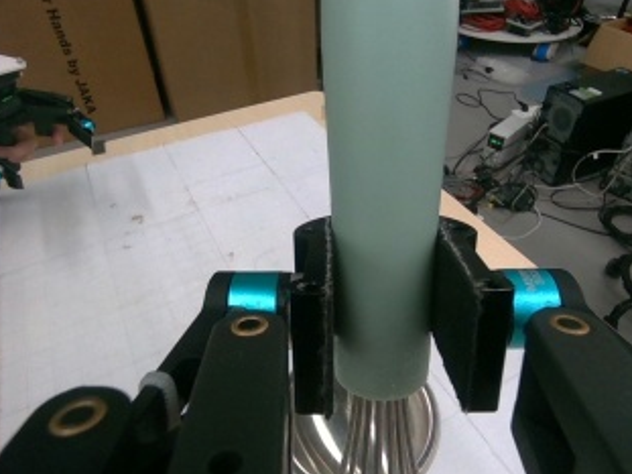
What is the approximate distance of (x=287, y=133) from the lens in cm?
77.6

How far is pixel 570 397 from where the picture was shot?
5.4 cm

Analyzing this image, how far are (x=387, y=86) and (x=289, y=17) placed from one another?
7.293 feet

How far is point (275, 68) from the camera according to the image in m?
2.169

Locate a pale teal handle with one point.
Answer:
(389,178)

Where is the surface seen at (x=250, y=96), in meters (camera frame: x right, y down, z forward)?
(-0.318, -0.693, 2.196)

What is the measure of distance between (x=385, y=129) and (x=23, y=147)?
603mm

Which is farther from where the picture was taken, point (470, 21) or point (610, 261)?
point (470, 21)

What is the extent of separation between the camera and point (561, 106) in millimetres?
1538

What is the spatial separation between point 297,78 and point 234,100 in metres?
0.344

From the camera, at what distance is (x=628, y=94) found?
4.907 feet

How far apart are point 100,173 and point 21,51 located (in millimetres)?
1520

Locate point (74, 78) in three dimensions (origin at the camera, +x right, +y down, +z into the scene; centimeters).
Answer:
(-103.5, -68.1, 193.0)

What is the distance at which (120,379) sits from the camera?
432 millimetres

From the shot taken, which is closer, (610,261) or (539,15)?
(610,261)

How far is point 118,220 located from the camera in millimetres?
612

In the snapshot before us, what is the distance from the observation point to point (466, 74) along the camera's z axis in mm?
2512

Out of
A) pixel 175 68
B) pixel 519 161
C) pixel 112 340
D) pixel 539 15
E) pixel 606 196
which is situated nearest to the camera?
pixel 112 340
